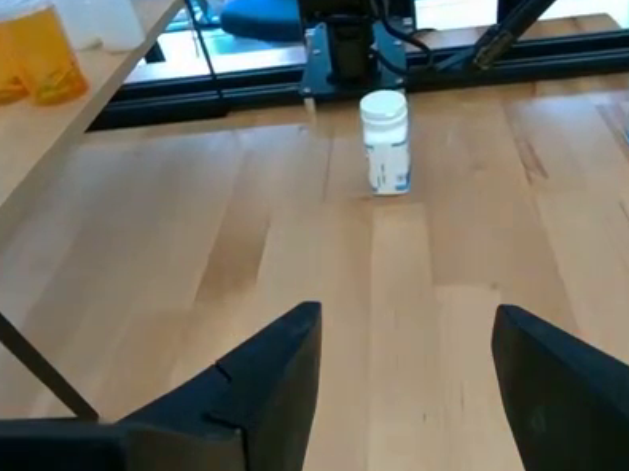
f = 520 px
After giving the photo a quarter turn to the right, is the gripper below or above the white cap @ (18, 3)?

below

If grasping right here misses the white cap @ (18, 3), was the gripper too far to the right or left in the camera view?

right

